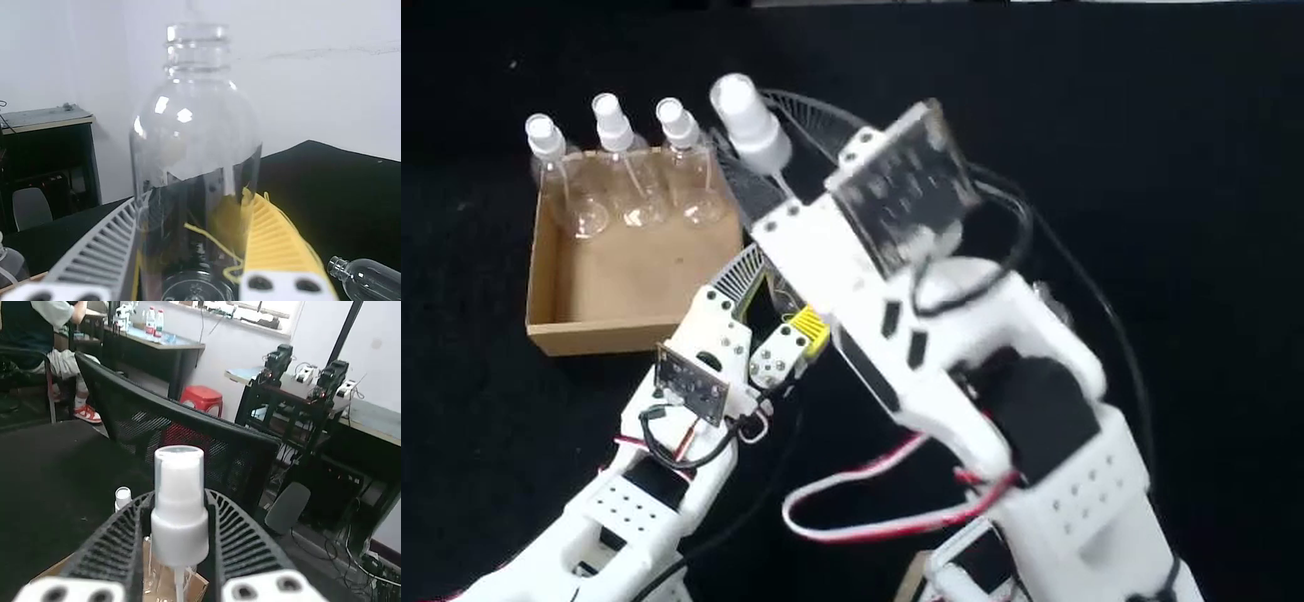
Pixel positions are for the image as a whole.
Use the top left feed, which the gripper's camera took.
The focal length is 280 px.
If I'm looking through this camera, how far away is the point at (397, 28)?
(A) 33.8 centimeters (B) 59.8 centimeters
A
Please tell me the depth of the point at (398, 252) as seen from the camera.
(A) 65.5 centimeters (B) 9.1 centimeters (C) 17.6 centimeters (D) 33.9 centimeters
D
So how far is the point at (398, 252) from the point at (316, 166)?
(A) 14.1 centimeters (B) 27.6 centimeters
A
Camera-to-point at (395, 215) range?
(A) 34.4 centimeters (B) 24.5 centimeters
A
